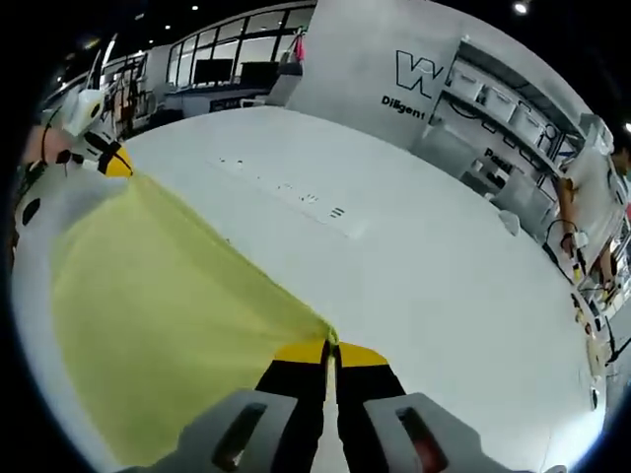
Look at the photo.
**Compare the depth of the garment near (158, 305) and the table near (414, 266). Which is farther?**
The table, it's more distant.

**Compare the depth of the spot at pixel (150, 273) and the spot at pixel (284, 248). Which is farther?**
The spot at pixel (284, 248), it's more distant.

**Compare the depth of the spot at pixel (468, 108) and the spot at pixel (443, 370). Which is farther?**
The spot at pixel (468, 108), it's more distant.

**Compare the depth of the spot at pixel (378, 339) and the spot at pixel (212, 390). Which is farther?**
The spot at pixel (378, 339), it's more distant.

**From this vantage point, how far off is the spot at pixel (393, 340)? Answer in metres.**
It's 0.161 m away.

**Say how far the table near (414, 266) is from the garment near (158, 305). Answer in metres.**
Close to 0.265 m.

